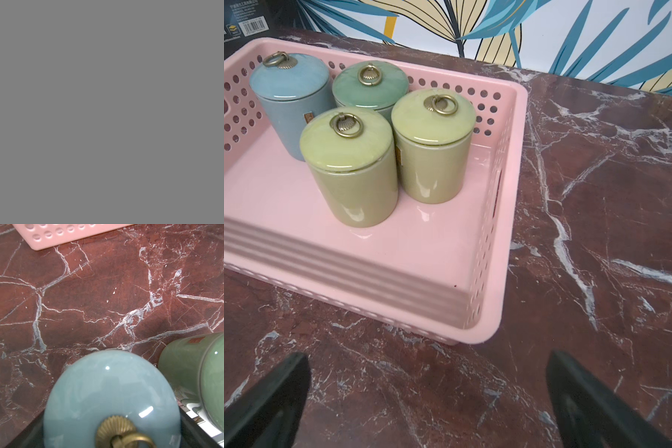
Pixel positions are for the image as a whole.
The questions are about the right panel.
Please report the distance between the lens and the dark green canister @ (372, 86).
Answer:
It's roughly 0.244 metres from the lens.
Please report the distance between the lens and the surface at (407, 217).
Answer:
It's roughly 0.278 metres from the lens.
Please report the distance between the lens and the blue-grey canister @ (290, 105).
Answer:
It's roughly 0.243 metres from the lens.
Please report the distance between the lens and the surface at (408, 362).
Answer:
It's roughly 0.209 metres from the lens.
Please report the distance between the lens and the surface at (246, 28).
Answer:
It's roughly 0.394 metres from the lens.
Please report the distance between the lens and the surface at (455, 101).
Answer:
It's roughly 0.227 metres from the lens.
